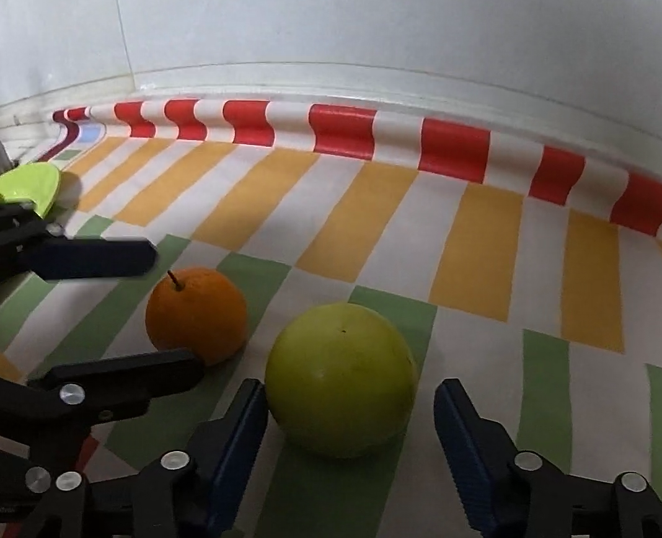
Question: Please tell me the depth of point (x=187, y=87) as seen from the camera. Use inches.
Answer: about 11.3 in

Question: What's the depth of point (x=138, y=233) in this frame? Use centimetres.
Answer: about 21.4 cm

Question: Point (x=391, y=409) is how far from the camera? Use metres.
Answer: about 0.099 m

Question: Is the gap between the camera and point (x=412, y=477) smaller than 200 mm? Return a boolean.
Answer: true

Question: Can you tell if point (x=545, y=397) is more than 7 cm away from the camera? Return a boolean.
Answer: true

